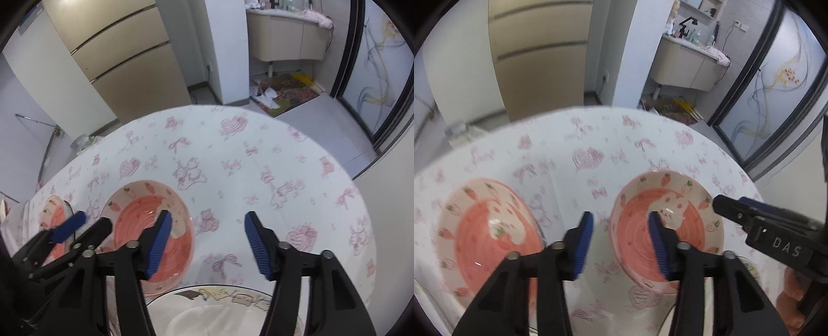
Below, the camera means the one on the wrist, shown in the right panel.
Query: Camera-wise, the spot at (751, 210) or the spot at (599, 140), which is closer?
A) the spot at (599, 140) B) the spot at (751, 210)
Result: B
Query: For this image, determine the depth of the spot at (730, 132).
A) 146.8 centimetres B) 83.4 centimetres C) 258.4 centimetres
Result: A
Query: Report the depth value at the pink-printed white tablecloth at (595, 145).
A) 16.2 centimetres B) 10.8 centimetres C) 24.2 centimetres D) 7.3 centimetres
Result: C
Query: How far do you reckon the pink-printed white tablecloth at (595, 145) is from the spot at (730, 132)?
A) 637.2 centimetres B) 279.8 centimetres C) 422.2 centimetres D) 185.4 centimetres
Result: D
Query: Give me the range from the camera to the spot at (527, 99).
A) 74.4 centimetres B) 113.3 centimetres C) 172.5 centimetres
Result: A
